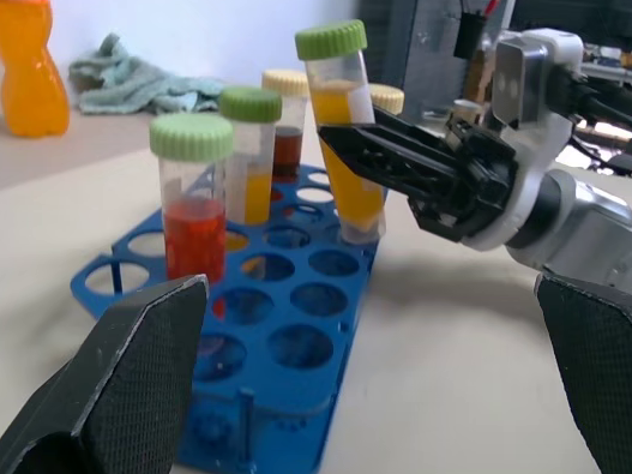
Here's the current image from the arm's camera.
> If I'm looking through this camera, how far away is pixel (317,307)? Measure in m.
0.230 m.
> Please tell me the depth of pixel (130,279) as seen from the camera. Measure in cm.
26.0 cm.
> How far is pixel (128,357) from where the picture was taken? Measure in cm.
6.7 cm.
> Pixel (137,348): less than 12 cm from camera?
Yep.
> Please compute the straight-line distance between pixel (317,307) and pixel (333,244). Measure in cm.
5.2 cm.
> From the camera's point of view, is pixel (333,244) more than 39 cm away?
Nope.
